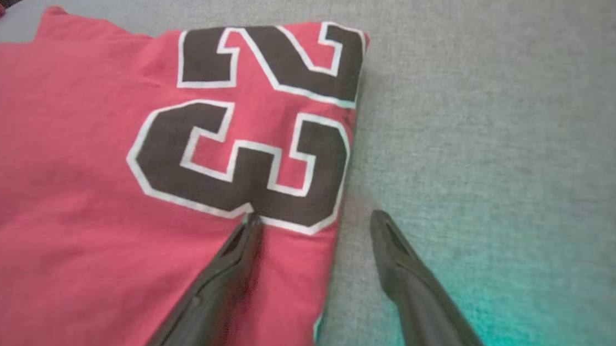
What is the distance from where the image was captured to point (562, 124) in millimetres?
93

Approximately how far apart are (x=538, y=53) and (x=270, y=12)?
0.131m

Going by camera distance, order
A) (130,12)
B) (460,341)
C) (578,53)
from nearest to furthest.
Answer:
(460,341) → (578,53) → (130,12)

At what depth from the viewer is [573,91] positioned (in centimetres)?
9.7

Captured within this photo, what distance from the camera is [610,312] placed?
0.220 feet

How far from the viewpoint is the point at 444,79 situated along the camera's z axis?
11.7cm

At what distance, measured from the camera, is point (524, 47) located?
0.111 metres

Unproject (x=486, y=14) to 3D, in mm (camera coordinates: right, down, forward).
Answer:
(80, -71, 124)

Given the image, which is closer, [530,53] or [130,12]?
[530,53]

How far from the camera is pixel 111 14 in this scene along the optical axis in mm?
217

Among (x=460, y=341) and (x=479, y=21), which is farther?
(x=479, y=21)

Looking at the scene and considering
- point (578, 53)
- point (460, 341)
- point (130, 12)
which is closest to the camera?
point (460, 341)

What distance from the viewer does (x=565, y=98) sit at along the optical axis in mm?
96

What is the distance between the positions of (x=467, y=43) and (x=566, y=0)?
0.050 m

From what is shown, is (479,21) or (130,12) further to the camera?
(130,12)

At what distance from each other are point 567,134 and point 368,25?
97 millimetres

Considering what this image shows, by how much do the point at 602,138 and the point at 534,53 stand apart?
4.3cm

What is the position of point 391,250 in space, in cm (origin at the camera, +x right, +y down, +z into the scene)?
(2.6, 2.4, 8.1)

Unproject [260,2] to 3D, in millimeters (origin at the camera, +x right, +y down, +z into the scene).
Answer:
(-28, -101, 169)

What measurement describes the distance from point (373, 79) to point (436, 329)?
0.341 ft

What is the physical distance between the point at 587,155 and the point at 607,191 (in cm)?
1.3

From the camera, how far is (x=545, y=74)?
0.337ft

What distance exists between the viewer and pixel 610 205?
0.078 meters
